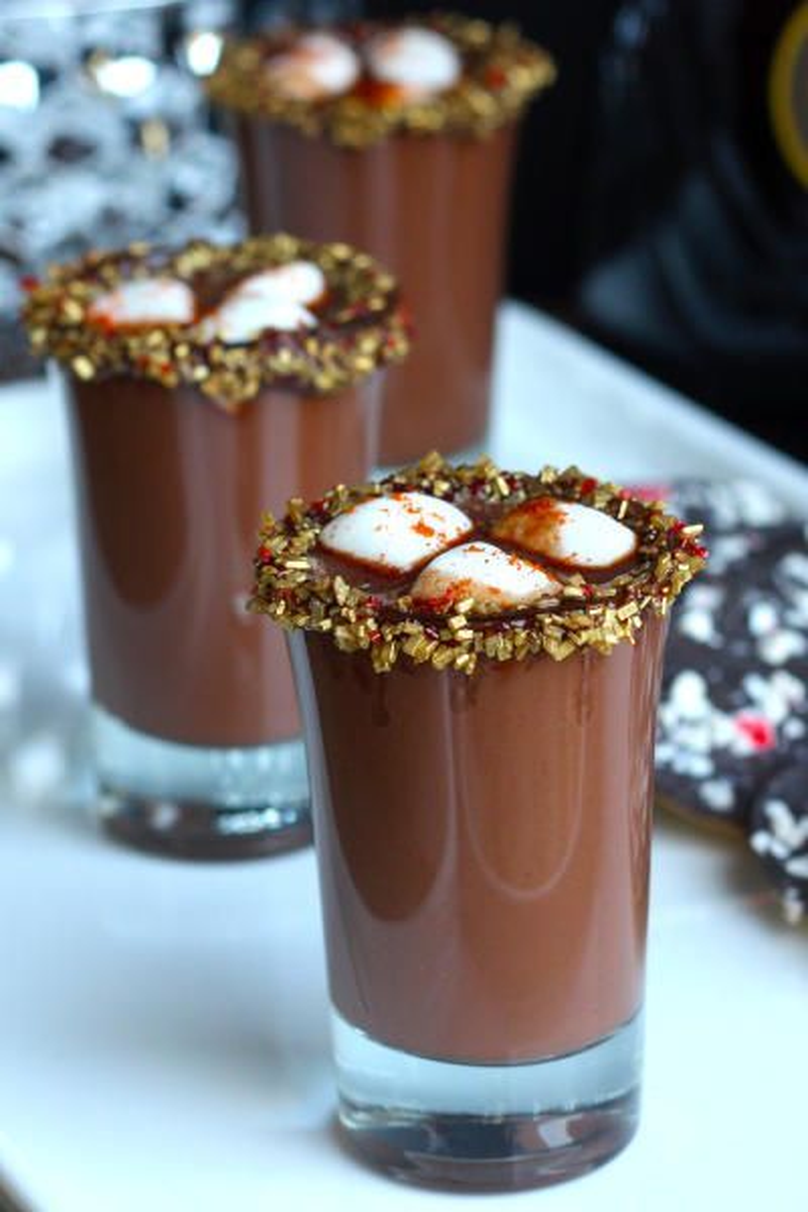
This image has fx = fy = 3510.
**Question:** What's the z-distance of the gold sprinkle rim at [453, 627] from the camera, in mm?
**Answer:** 378 mm, roughly.

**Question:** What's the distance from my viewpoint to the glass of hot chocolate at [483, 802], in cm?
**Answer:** I'd estimate 38.8 cm.

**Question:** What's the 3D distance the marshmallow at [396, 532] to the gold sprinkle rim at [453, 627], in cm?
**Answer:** Roughly 2.4 cm in a straight line.

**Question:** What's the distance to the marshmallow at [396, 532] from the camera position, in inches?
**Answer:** I'd estimate 15.7 in.

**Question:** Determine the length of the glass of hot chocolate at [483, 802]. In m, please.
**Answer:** Roughly 0.081 m.

